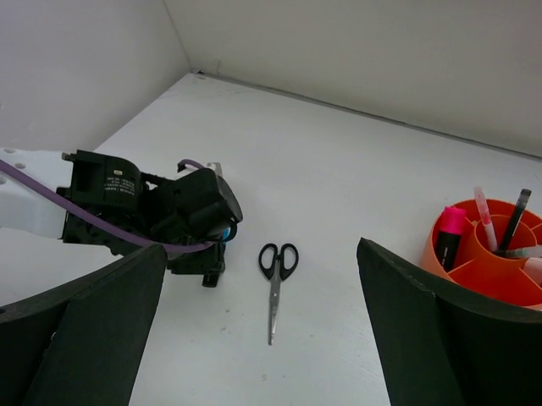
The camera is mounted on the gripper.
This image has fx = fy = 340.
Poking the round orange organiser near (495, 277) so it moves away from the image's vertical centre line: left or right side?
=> left
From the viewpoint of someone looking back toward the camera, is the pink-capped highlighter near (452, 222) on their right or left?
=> left
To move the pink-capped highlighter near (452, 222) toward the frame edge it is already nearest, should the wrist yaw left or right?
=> left
